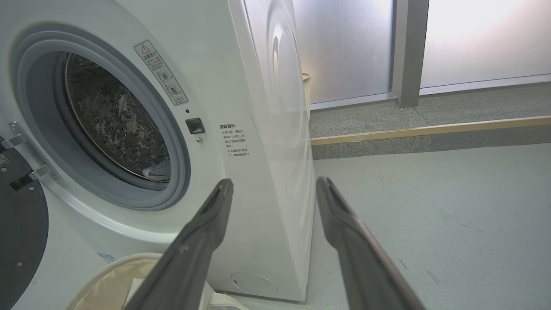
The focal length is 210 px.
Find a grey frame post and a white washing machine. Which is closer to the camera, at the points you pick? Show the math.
Grey frame post: pixel (408, 66), depth ~ 92.5 cm
White washing machine: pixel (152, 93), depth ~ 27.9 cm
Comparison: 27.9 < 92.5
Closer: white washing machine
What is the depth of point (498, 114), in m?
0.80
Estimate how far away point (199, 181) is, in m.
0.35
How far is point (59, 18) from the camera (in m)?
0.25
